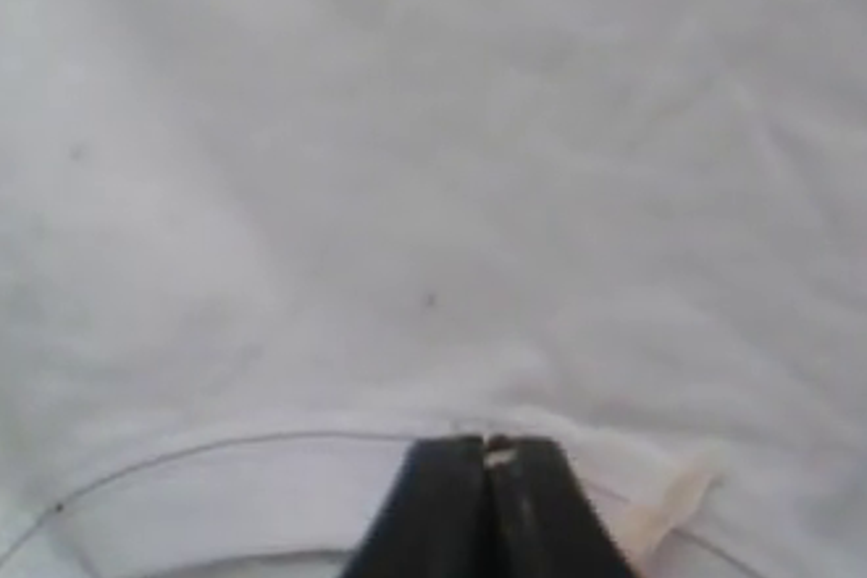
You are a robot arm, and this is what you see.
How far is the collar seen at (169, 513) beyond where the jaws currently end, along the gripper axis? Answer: Approximately 0.086 metres.
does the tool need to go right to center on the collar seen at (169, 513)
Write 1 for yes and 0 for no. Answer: 0
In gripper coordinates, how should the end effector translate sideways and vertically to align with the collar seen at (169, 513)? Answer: Left by 0.054 metres and down by 0.057 metres.
